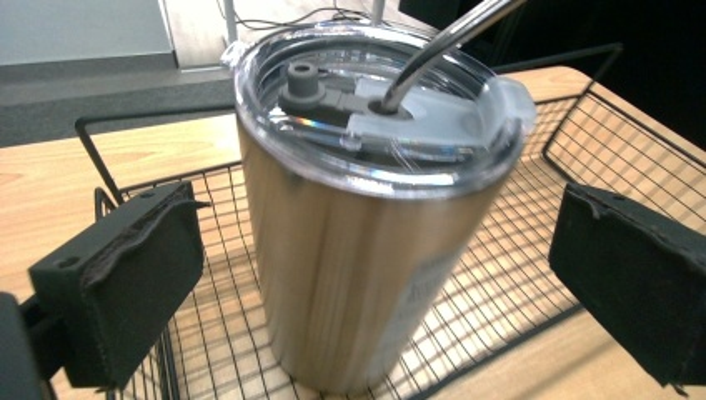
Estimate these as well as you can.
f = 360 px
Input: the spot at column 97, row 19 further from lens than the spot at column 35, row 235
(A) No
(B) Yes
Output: B
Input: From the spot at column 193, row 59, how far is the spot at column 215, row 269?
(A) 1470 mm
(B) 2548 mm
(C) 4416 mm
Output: A
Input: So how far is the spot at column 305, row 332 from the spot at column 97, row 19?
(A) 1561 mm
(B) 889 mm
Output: A
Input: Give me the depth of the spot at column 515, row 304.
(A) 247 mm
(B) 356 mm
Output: A
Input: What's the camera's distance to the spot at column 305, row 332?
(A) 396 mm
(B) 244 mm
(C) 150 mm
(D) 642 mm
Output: C
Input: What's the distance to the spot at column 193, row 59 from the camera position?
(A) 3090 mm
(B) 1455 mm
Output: B
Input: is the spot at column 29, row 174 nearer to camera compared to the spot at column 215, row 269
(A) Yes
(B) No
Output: B
